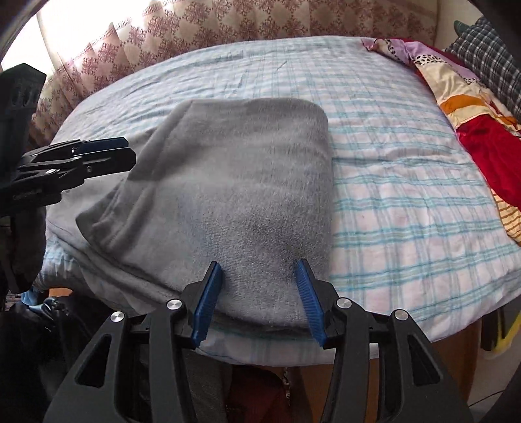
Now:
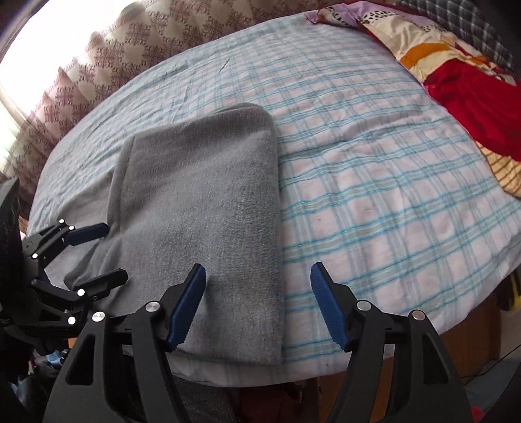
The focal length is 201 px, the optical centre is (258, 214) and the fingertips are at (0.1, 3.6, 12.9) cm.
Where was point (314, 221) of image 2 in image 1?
[358, 217]
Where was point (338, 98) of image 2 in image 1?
[384, 124]
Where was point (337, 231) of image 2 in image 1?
[377, 229]
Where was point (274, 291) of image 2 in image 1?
[321, 270]
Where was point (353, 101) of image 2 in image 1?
[397, 130]
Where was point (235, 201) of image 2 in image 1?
[300, 182]
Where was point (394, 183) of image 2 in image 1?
[423, 203]
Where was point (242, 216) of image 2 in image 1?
[306, 196]
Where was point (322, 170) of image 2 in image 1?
[367, 179]
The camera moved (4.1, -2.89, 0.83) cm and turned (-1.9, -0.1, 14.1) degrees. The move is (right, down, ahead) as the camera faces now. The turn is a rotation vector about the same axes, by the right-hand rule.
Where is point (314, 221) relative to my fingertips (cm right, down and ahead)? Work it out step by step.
Match in image 1: (358, 217)
Lens distortion: too large to triangulate
Depth by eye ≈ 14.5 cm
Right of the camera = (x - centre x) × depth / focal length = (314 - 258) × 14.5 / 201 = 4.0 cm
Down from the camera = (y - centre y) × depth / focal length = (221 - 214) × 14.5 / 201 = 0.5 cm
From the fingertips = (right, down, depth) - fingertips = (4.0, 0.5, 14.5) - (0.1, 3.6, 12.9) = (3.9, -3.1, 1.6) cm
Between the fingers? no
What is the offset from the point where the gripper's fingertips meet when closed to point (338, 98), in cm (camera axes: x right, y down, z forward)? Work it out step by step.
Match in image 1: (384, 124)
Lens distortion: too large to triangulate
Depth by eye ≈ 21.1 cm
Right of the camera ≈ 10.3 cm
Down from the camera ≈ -15.0 cm
From the fingertips = (right, down, depth) - fingertips = (10.3, -15.0, 21.1) - (0.1, 3.6, 12.9) = (10.2, -18.6, 8.2) cm
Between the fingers? no
